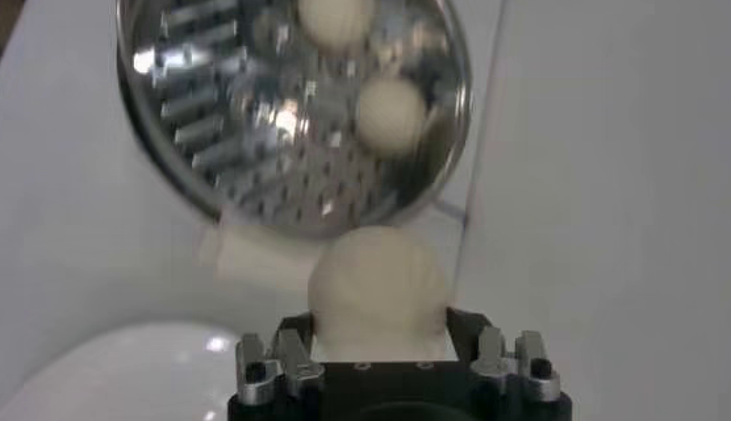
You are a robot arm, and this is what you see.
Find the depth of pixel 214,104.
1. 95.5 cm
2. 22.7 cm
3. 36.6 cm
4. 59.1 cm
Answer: 3.
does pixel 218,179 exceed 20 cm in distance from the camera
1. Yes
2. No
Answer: 1.
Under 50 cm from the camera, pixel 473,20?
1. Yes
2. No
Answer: 2.
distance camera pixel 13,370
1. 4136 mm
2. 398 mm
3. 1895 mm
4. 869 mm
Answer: 2.
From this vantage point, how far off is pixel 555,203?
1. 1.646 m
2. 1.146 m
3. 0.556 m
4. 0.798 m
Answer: 3.
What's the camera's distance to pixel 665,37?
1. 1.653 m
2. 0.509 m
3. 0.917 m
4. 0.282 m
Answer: 2.
